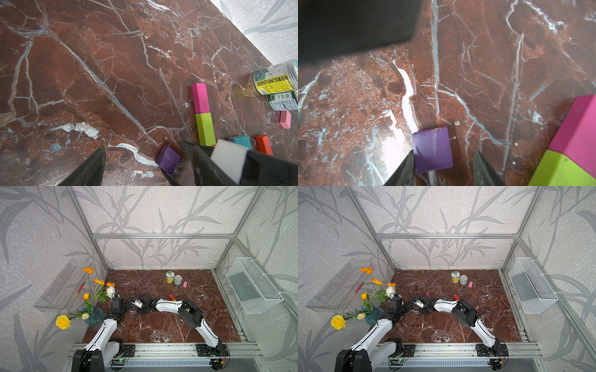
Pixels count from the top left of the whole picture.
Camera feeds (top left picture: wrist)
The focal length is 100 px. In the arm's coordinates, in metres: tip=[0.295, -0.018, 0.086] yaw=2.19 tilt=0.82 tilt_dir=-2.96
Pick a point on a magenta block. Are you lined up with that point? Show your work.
Magenta block: at (201, 98)
Spot straight below the gripper: (127, 139)
Offset right in the picture ~ 0.147 m
Offset up in the picture ~ 0.068 m
Picture right, in the arm's axes = (cos(yaw), sin(yaw)) = (cos(2.19), sin(2.19)) = (-0.580, 0.814)
Picture up, in the arm's axes = (-sin(yaw), cos(yaw)) = (-0.814, -0.580)
Move = offset right * picture right + offset up * picture up = 0.147 * (-0.580, 0.814) + 0.068 * (-0.814, -0.580) = (-0.141, 0.080) m
Target = tip + move = (0.295, -0.018) + (-0.141, 0.080) = (0.154, 0.062) m
Length of the move = sqrt((-0.141)**2 + 0.080**2) = 0.162 m
Lined up (within 0.02 m)? 0.162 >= 0.02, so no
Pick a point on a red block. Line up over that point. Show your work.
Red block: at (264, 145)
Spot straight below the gripper: (127, 139)
Offset right in the picture ~ 0.365 m
Offset up in the picture ~ -0.033 m
Picture right, in the arm's axes = (cos(yaw), sin(yaw)) = (cos(2.19), sin(2.19)) = (-0.580, 0.814)
Picture up, in the arm's axes = (-sin(yaw), cos(yaw)) = (-0.814, -0.580)
Move = offset right * picture right + offset up * picture up = 0.365 * (-0.580, 0.814) + (-0.033) * (-0.814, -0.580) = (-0.185, 0.316) m
Target = tip + move = (0.295, -0.018) + (-0.185, 0.316) = (0.110, 0.298) m
Length of the move = sqrt((-0.185)**2 + 0.316**2) = 0.366 m
Lined up before moving (within 0.02 m)? 0.366 >= 0.02, so no
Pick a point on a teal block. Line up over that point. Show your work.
Teal block: at (240, 139)
Spot straight below the gripper: (127, 139)
Offset right in the picture ~ 0.260 m
Offset up in the picture ~ -0.014 m
Picture right, in the arm's axes = (cos(yaw), sin(yaw)) = (cos(2.19), sin(2.19)) = (-0.580, 0.814)
Picture up, in the arm's axes = (-sin(yaw), cos(yaw)) = (-0.814, -0.580)
Move = offset right * picture right + offset up * picture up = 0.260 * (-0.580, 0.814) + (-0.014) * (-0.814, -0.580) = (-0.139, 0.220) m
Target = tip + move = (0.295, -0.018) + (-0.139, 0.220) = (0.156, 0.202) m
Length of the move = sqrt((-0.139)**2 + 0.220**2) = 0.260 m
Lined up before moving (within 0.02 m)? 0.260 >= 0.02, so no
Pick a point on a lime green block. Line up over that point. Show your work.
Lime green block: at (205, 128)
Spot straight below the gripper: (127, 139)
Offset right in the picture ~ 0.151 m
Offset up in the picture ~ 0.012 m
Picture right, in the arm's axes = (cos(yaw), sin(yaw)) = (cos(2.19), sin(2.19)) = (-0.580, 0.814)
Picture up, in the arm's axes = (-sin(yaw), cos(yaw)) = (-0.814, -0.580)
Move = offset right * picture right + offset up * picture up = 0.151 * (-0.580, 0.814) + 0.012 * (-0.814, -0.580) = (-0.097, 0.116) m
Target = tip + move = (0.295, -0.018) + (-0.097, 0.116) = (0.198, 0.098) m
Length of the move = sqrt((-0.097)**2 + 0.116**2) = 0.151 m
Lined up before moving (within 0.02 m)? 0.151 >= 0.02, so no
